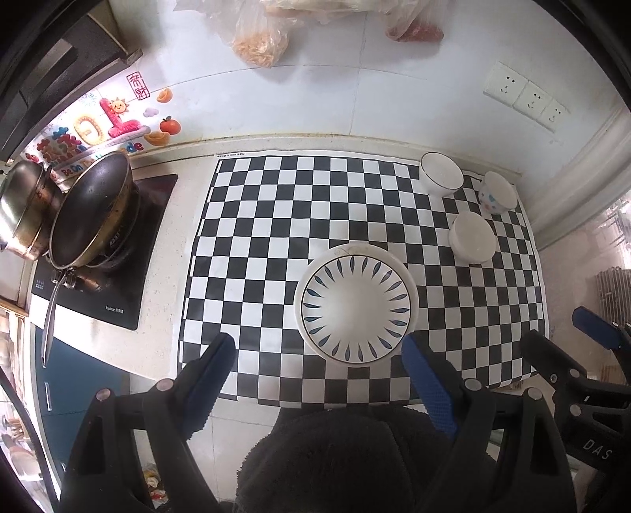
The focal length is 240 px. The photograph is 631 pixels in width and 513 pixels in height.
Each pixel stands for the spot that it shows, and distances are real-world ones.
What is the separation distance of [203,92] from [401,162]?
50.1 centimetres

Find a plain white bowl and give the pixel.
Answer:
(473,236)

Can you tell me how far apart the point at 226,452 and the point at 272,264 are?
1.199 meters

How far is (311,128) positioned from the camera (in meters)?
0.498

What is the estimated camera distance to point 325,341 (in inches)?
14.70

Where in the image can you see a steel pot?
(23, 212)

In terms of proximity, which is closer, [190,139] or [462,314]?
[462,314]

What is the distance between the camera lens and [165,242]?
464 millimetres

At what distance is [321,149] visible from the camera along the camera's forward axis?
54.4 centimetres

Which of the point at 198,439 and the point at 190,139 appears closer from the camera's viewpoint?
the point at 190,139

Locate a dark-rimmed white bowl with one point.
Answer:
[441, 173]

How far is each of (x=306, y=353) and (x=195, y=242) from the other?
1.045 ft

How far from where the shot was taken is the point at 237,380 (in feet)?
1.234

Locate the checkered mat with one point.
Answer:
(256,236)

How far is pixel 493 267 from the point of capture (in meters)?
0.455

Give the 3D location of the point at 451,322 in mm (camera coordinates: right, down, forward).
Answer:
(264, 108, 415)

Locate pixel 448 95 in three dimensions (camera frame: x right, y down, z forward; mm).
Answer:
(275, -361, 353)

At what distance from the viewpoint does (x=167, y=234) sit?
0.471 metres

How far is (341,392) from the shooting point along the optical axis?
14.71 inches

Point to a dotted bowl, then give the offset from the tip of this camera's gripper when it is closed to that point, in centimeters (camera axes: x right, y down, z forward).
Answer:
(497, 192), offset (44.6, -22.1, 32.5)

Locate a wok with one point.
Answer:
[93, 208]

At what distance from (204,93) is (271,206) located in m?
0.308

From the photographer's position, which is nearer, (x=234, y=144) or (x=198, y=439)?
(x=234, y=144)
